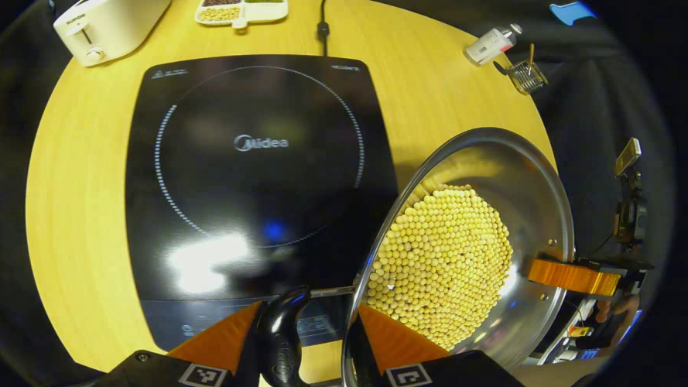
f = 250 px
As seen in the photo, which lies farther from the camera: the induction cooktop at x=257, y=175 or the pot at x=470, y=245? Answer: the pot
How far do you reckon the induction cooktop at x=257, y=175 is from the spot at x=443, y=206, in centimeters? Answer: 14.7 cm
Depth estimate for the spot at x=380, y=382, please. Report lengths in centimeters. Answer: 6.4 cm
farther from camera: the spot at x=346, y=199 than the spot at x=214, y=172? Return a boolean. Answer: true
So how far away from us is the spot at x=443, y=206 in this picture, in centimeters? Answer: 19.3 cm
